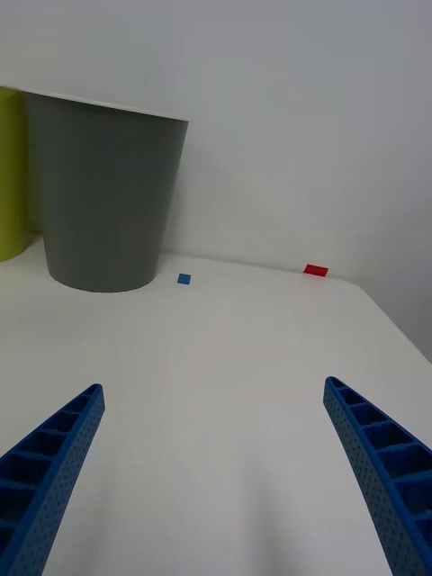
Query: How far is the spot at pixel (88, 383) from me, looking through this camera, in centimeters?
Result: 32.6 centimeters.
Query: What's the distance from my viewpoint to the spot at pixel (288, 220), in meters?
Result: 0.620 meters.
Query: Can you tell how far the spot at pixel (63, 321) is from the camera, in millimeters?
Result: 410 millimeters.
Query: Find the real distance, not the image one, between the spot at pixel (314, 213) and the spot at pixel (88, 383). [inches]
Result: 18.2 inches.
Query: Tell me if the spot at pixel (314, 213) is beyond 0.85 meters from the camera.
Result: No.
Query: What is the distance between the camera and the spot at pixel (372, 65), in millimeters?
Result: 508 millimeters.
